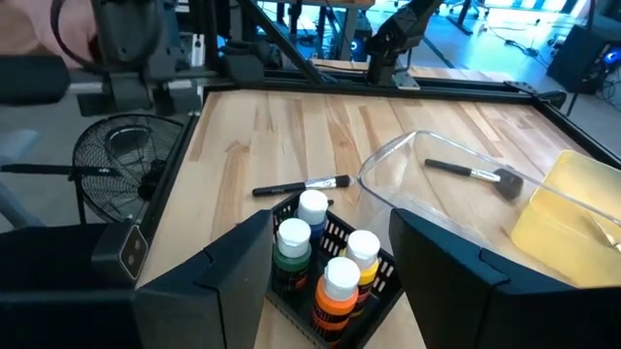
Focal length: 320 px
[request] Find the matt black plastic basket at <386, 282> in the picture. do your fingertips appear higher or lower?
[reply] The fingertips are higher in the picture.
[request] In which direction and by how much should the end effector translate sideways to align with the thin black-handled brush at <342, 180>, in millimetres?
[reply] Estimate: 35 millimetres to the right.
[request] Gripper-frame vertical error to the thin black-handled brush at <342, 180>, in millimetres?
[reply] It's 116 millimetres down in the gripper's frame.
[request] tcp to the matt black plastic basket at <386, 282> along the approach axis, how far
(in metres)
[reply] 0.164 metres in the pointing direction.
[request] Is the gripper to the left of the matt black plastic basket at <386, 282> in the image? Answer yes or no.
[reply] Yes.
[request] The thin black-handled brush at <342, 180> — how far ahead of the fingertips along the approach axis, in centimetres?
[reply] 33.1 centimetres ahead.
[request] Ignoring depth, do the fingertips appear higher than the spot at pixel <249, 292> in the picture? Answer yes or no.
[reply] Yes.
